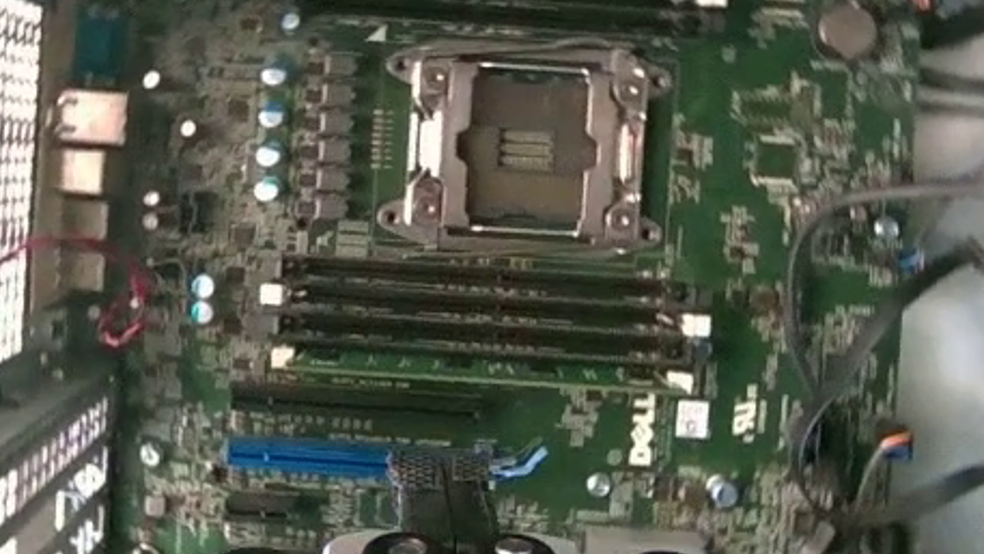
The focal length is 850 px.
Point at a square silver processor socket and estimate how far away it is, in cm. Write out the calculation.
Position in the image: (528, 132)
Opposite edges: (409, 144), (641, 149)
Size in pixels = sqrt((641 - 409)^2 + (149 - 144)^2) = 232 px
Actual size: about 8.5 cm
Distance from the camera = focal length * actual size / size in pixels = 850 * 8.5 / 232 = 31.1 cm
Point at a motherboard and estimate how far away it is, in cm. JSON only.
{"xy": [476, 162], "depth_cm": 31.2}
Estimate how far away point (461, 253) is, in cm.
31.3
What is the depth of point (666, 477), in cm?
31.4
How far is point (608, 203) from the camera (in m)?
0.310
